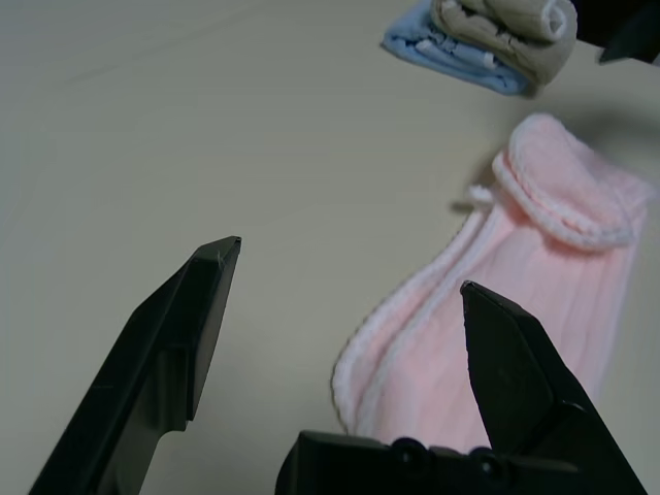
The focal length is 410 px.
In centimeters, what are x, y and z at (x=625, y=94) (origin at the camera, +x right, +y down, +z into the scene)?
(34.2, -18.0, 46.6)

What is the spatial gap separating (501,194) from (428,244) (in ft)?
0.271

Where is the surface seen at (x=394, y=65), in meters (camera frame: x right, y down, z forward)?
(0.077, -0.219, 0.481)

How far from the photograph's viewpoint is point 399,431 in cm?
21.9

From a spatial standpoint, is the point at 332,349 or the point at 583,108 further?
the point at 583,108

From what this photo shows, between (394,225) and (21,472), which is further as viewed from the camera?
(394,225)

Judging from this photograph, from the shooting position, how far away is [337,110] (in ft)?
1.349

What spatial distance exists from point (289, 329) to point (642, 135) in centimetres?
40.8

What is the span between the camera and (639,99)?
460 millimetres

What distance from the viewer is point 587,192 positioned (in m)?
0.339

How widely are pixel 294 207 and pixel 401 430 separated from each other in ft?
0.600

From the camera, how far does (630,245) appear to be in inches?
11.99

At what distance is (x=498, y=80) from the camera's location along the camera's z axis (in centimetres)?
45.7

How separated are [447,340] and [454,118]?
0.258 m

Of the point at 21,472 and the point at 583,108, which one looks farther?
the point at 583,108

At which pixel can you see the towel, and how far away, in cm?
(536, 300), 26.5 cm

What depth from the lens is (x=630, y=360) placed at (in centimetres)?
24.7

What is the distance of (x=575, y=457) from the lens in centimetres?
7.7
